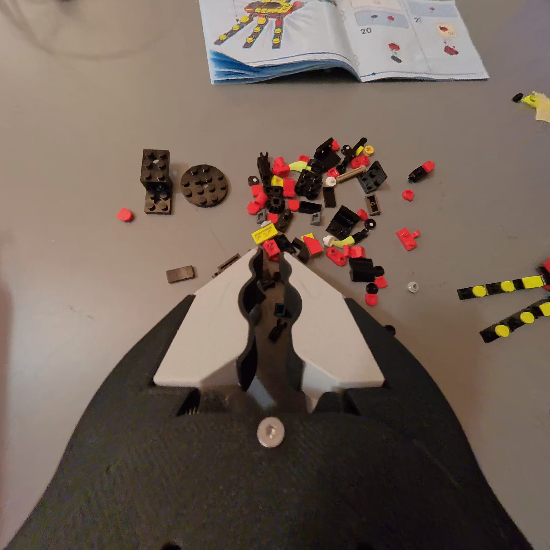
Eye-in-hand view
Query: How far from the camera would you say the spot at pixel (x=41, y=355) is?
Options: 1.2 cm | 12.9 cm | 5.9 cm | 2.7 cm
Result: 12.9 cm
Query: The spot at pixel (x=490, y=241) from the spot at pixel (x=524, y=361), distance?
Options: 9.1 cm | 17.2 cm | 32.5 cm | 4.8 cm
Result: 9.1 cm
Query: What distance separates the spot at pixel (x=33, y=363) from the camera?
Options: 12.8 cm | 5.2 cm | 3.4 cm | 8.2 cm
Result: 12.8 cm
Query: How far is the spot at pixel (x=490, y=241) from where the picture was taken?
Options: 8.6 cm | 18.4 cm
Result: 18.4 cm
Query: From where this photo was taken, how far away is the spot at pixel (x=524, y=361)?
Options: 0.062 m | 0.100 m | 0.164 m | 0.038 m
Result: 0.164 m
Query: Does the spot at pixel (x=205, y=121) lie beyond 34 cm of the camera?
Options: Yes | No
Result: No
